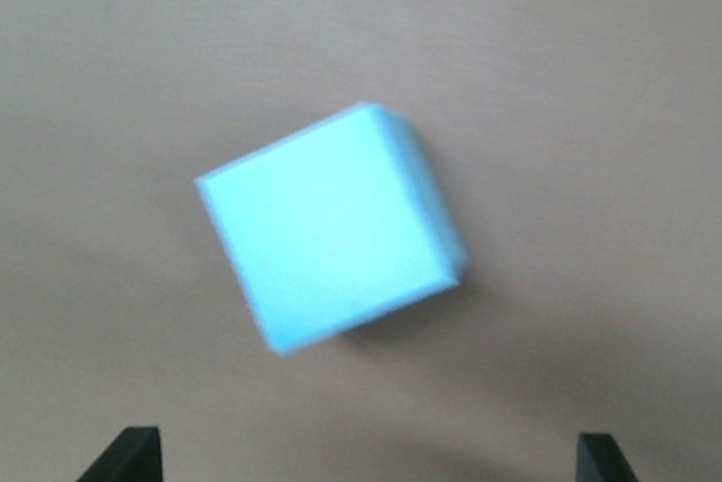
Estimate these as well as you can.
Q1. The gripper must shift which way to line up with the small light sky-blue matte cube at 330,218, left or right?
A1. left

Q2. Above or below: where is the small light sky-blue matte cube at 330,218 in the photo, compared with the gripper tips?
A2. above

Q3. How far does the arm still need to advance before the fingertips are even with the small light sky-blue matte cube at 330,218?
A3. 57 millimeters

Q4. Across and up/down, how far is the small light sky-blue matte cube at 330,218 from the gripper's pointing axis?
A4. left 16 millimeters, up 45 millimeters

